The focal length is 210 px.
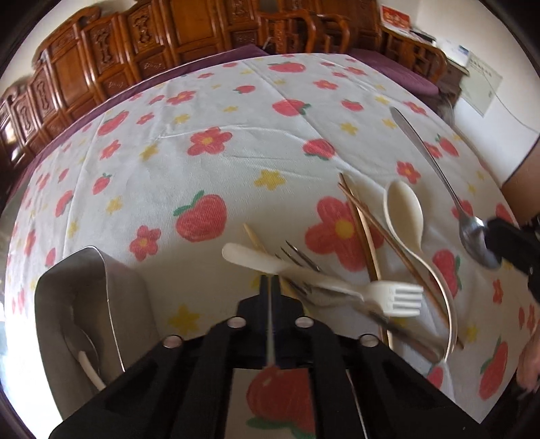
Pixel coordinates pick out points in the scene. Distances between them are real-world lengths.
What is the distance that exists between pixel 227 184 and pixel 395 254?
16.7 cm

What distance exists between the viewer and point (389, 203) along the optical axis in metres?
0.153

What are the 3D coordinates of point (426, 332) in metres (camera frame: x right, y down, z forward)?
(0.132, 0.086, 0.122)

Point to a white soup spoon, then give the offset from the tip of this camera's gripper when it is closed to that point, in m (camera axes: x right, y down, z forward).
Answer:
[405, 209], offset (0.122, -0.053, 0.026)

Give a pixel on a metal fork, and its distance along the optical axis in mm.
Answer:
(312, 264), 156 mm

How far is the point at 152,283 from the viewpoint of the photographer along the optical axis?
15.1 centimetres

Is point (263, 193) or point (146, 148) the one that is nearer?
point (263, 193)

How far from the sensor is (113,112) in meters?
0.316

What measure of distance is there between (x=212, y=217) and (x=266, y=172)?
0.068 meters

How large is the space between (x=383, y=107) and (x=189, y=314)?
38.9cm

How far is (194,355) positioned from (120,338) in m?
0.064

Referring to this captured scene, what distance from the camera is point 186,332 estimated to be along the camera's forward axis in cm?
13.4

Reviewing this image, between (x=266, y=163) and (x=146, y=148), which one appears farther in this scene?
(x=146, y=148)

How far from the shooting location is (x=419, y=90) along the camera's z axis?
58.7cm

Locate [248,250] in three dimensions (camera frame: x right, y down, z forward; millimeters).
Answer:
(-15, 15, 149)

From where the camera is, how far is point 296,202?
0.181 metres

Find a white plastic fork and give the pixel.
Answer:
(387, 299)

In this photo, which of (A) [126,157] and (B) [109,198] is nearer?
(B) [109,198]

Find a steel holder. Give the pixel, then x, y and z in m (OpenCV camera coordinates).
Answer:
[101, 293], at (-0.160, 0.061, 0.142)

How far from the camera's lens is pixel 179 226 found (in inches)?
6.88

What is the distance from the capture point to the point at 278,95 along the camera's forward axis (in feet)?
0.896
